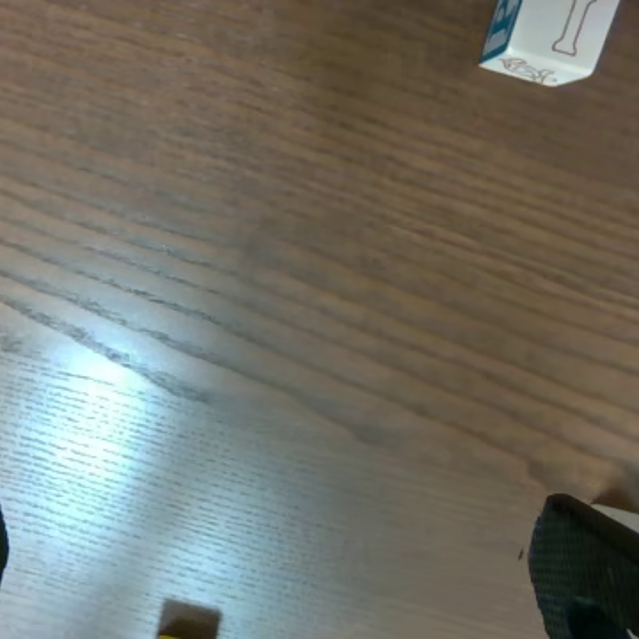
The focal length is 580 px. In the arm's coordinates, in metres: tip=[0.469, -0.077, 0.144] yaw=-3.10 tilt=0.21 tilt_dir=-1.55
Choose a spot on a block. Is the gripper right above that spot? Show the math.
Block: pixel (545, 41)
Where the gripper would land: (258, 312)
Offset right in the image ~ 0.093 m
Offset up in the image ~ 0.100 m
Image right, in the arm's axes = (cos(yaw), sin(yaw)) = (cos(-3.10), sin(-3.10)) = (-0.999, -0.042)
Image up, in the arm's axes = (-sin(yaw), cos(yaw)) = (0.042, -0.999)
Move = offset right * image right + offset up * image up = 0.093 * (-0.999, -0.042) + 0.100 * (0.042, -0.999) = (-0.089, -0.104) m
Target = tip + move = (0.469, -0.077) + (-0.089, -0.104) = (0.380, -0.181) m
Distance to move = sqrt((-0.089)**2 + (-0.104)**2) = 0.137 m
Lined up (within 0.02 m)? 0.137 >= 0.02, so no
